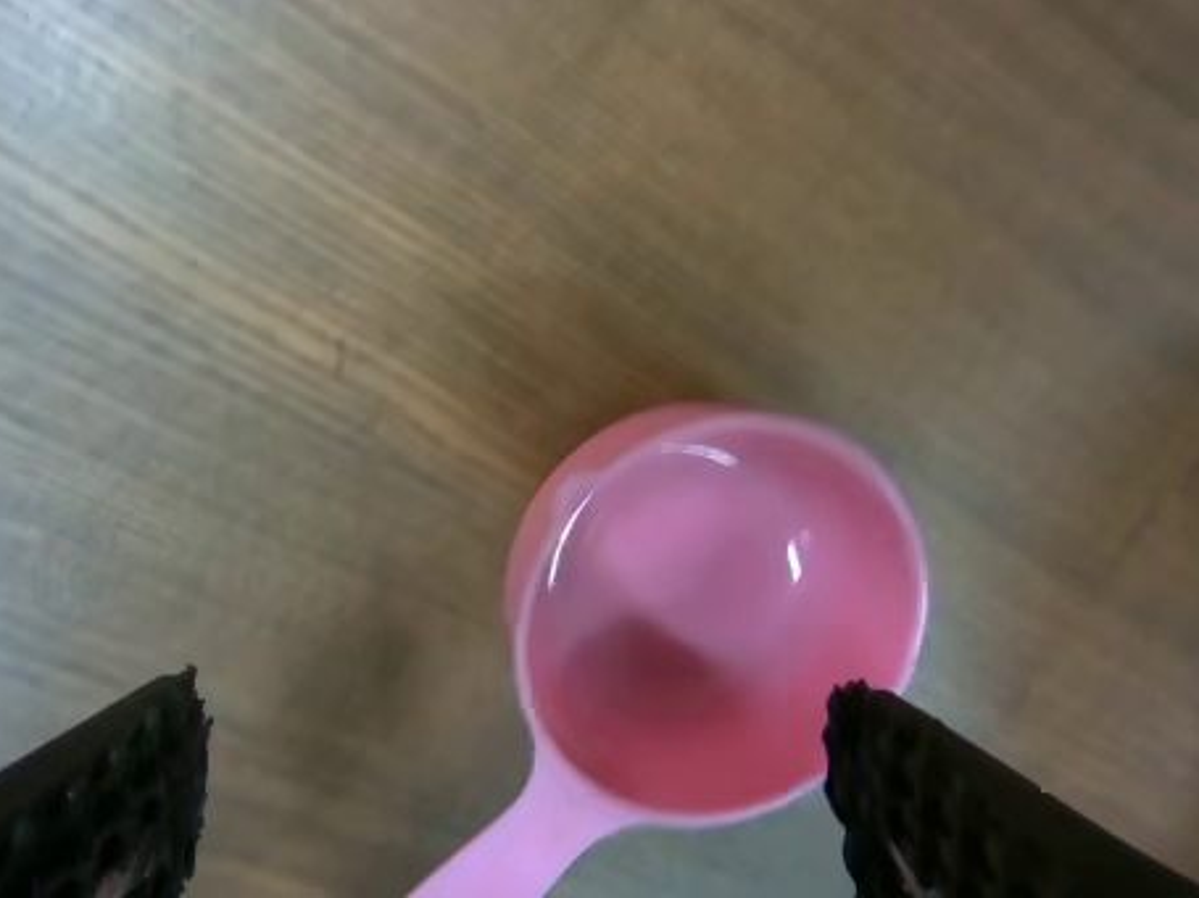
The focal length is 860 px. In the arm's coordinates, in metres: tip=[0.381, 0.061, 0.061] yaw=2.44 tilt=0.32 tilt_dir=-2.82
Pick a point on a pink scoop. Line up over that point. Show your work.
Pink scoop: pixel (720, 572)
Where the gripper would land: (466, 532)
Gap right in the picture ≈ 0.051 m
Gap up in the picture ≈ -0.009 m
Picture right, in the arm's axes = (cos(yaw), sin(yaw)) = (cos(2.44), sin(2.44)) = (-0.764, 0.645)
Picture up, in the arm's axes = (-sin(yaw), cos(yaw)) = (-0.645, -0.764)
Move = gap right × picture right + gap up × picture up = 0.051 × (-0.764, 0.645) + (-0.009) × (-0.645, -0.764) = (-0.033, 0.040) m
Goal = tip + move = (0.381, 0.061) + (-0.033, 0.040) = (0.348, 0.101) m
Length of the move = √((-0.033)² + 0.040²) = 0.052 m
Lined up to begin with (within 0.02 m)? 0.052 ≥ 0.02, so no
